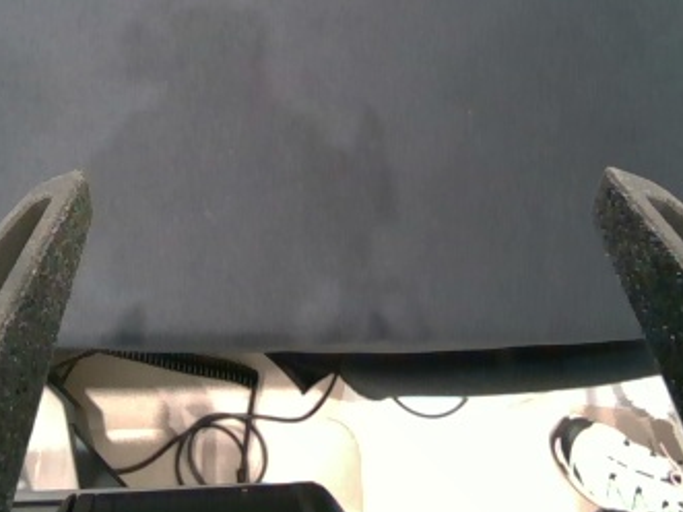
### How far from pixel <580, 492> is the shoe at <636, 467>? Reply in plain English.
9.6 centimeters

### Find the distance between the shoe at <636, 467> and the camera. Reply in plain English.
113.7 centimeters from the camera.

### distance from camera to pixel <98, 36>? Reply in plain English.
27.6 centimeters.

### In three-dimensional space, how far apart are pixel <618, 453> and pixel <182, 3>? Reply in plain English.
roughly 109.3 centimeters

